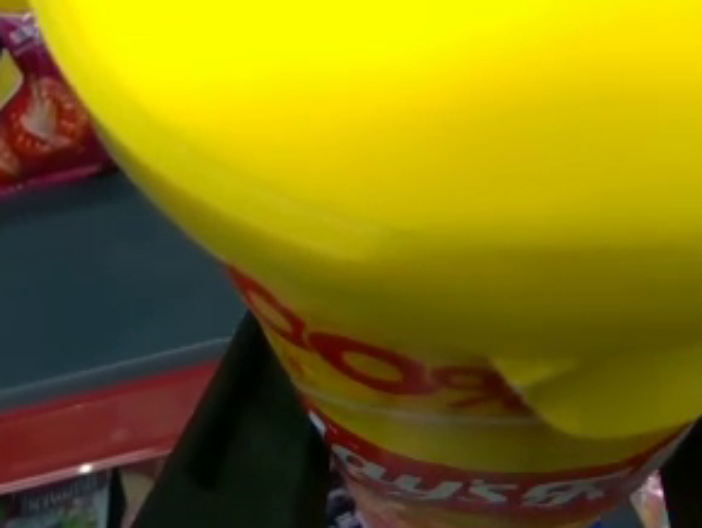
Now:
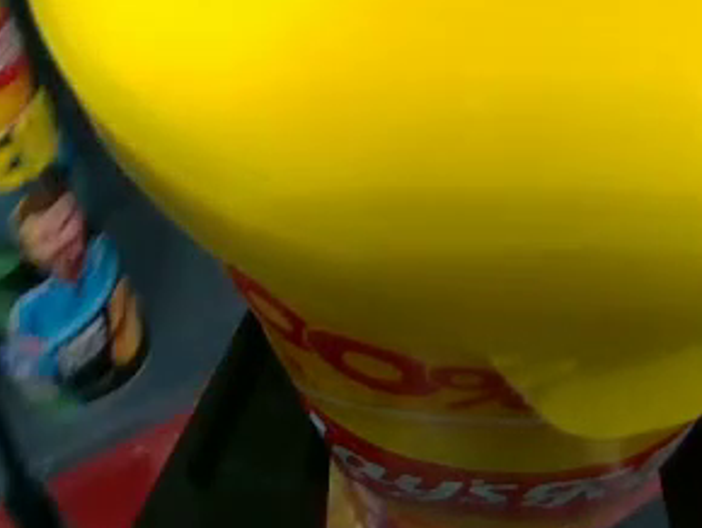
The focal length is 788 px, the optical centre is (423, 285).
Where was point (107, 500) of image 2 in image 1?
hidden
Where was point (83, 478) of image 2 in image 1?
hidden
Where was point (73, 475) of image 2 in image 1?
hidden
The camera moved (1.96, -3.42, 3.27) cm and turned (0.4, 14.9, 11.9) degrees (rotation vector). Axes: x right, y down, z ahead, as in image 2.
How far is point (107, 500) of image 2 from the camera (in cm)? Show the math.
Match in image 1: hidden, so can't triangulate
Estimated depth ≈ 32.7 cm
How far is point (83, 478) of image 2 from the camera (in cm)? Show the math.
Match in image 1: hidden, so can't triangulate
Estimated depth ≈ 32.1 cm
